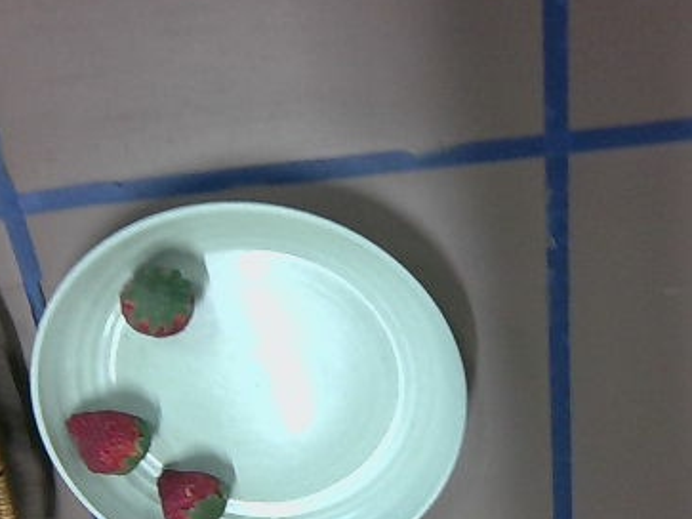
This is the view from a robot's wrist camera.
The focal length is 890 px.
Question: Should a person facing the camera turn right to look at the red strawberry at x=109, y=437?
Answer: yes

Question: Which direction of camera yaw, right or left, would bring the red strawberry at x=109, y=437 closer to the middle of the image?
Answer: left

